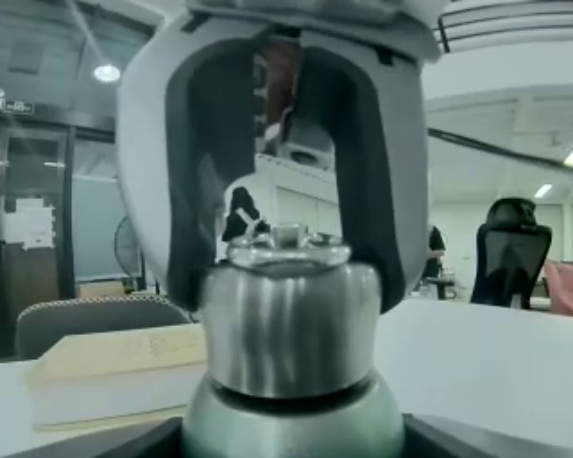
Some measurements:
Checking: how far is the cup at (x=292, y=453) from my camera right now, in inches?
roughly 2.1 inches
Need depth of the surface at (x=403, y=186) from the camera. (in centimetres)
roughly 7.6 centimetres
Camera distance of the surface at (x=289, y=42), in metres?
roughly 0.089 metres
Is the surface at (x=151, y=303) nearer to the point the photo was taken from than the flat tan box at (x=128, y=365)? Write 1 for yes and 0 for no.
0
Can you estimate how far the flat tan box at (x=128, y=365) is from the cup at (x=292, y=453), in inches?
roughly 8.0 inches
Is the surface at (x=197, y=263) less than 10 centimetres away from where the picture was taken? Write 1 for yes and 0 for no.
1
